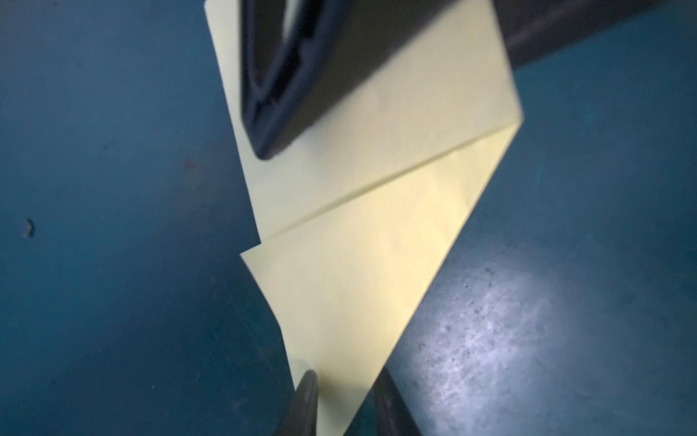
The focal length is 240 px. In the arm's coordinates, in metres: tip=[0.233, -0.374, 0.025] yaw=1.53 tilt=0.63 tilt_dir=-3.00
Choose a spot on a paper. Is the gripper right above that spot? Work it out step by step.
Paper: at (364, 200)
Going straight down, the gripper lands at: (347, 354)
Error right in the picture ≈ 0.008 m
Error up in the picture ≈ 0.063 m
Picture right, in the arm's axes = (cos(yaw), sin(yaw)) = (cos(1.53), sin(1.53)) = (0.041, 0.999)
Picture up, in the arm's axes = (-sin(yaw), cos(yaw)) = (-0.999, 0.041)
Move = error right × picture right + error up × picture up = 0.008 × (0.041, 0.999) + 0.063 × (-0.999, 0.041) = (-0.063, 0.011) m
Target = tip + move = (0.233, -0.374) + (-0.063, 0.011) = (0.170, -0.363) m
Distance to move = √((-0.063)² + 0.011²) = 0.064 m
Lined up (within 0.02 m)? 0.064 ≥ 0.02, so no
